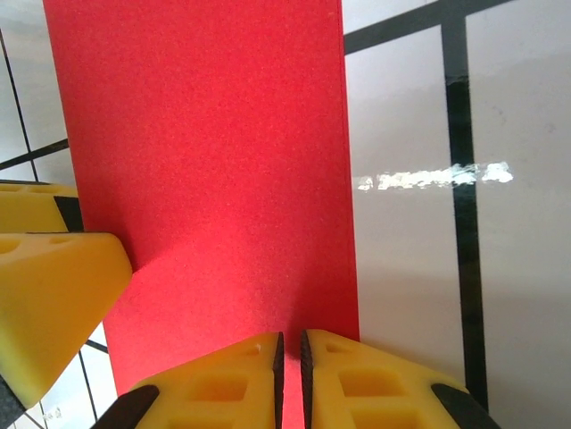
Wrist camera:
Operator: Estimate the true distance between pixel column 330, row 303 and pixel column 421, row 381. Round it.
Robot: 3 cm
Operator: Distance, pixel column 417, row 368 to pixel column 151, row 352? Round it.
Robot: 9 cm
Operator: Give an estimate of the distance between pixel column 329, row 137 and pixel column 156, row 218. Round it.
Robot: 6 cm
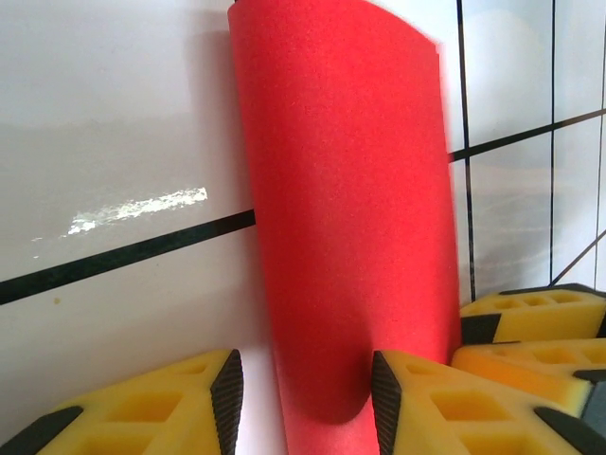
Operator: Estimate the true distance between pixel column 459, row 368 and pixel column 381, row 427. Round it.
Robot: 6 cm
Operator: Distance, pixel column 229, row 76 to pixel column 214, row 213? Round it.
Robot: 3 cm
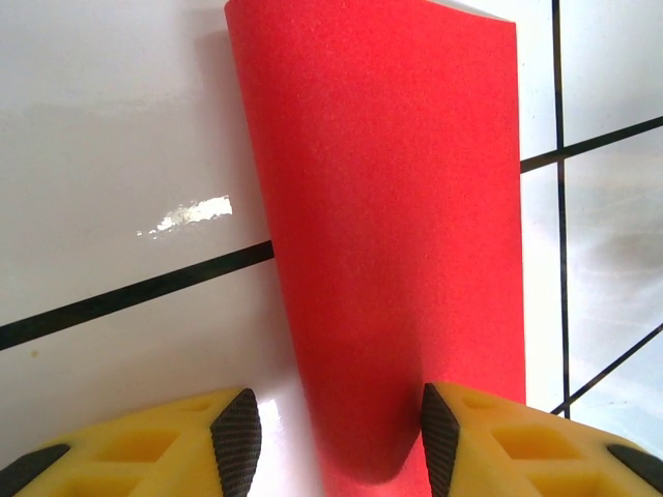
Operator: Estimate the true distance between pixel column 627, row 24 and pixel column 115, row 233. Round it.
Robot: 18 cm
Operator: Distance, pixel column 327, row 254 to pixel column 26, row 130? Round it.
Robot: 5 cm
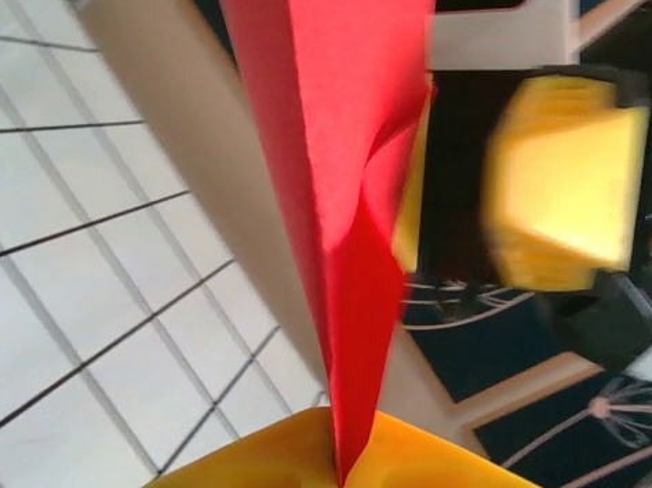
Operator: Estimate the true distance between pixel column 630, row 400 and pixel column 616, row 266. Round it.
Robot: 71 cm
Operator: Distance, pixel column 203, row 98 to pixel column 324, row 477? Round it.
Robot: 72 cm
